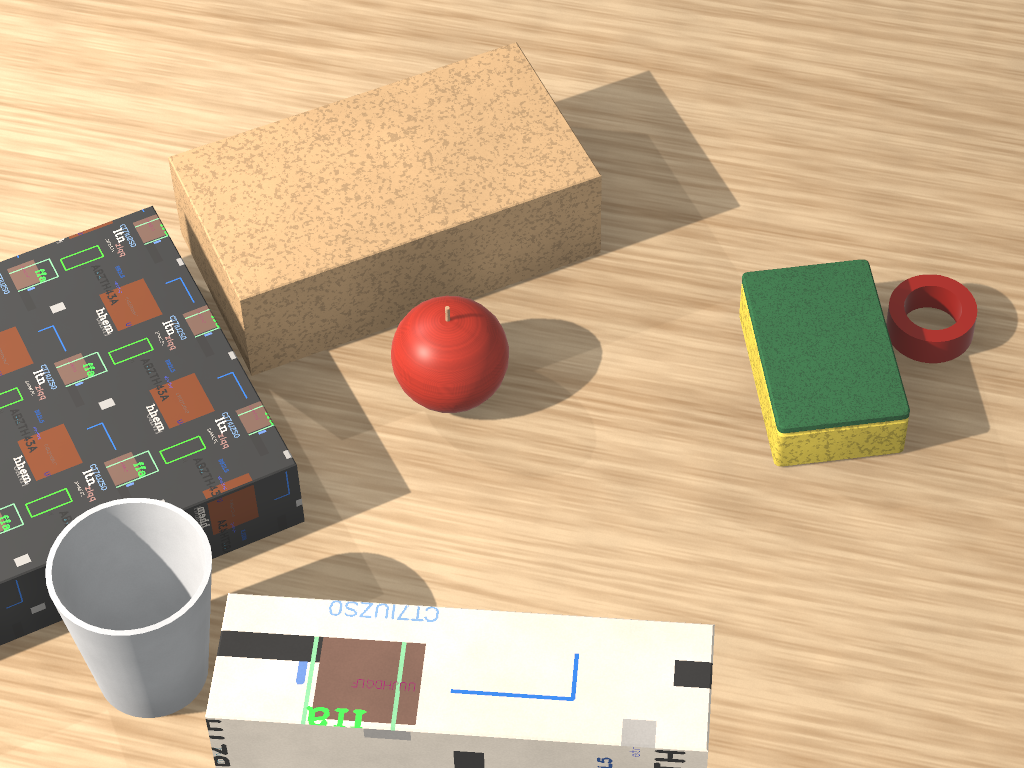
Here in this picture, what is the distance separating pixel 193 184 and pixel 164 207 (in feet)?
0.277

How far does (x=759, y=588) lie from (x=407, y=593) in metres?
0.184

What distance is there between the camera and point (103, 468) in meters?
1.397

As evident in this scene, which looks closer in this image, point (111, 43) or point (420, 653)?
point (420, 653)

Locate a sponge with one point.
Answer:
(823, 363)

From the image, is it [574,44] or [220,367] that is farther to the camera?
[574,44]

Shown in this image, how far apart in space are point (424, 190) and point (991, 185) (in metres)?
0.340

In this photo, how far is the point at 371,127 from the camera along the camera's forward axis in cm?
152.4

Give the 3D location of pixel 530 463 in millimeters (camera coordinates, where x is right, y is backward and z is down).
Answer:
(10, -1459, 43)

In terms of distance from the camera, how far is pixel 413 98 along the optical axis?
1537 mm

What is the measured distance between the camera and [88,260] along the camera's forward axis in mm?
1486

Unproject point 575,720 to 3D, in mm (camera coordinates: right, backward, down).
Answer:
(24, -1027, 128)

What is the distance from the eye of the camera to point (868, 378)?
1.444 meters

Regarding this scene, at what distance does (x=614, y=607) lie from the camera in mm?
1401

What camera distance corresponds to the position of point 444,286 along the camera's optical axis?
1513 mm

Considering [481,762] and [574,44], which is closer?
[481,762]

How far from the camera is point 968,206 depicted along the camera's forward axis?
156.8 centimetres

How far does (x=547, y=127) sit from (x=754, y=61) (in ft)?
0.606
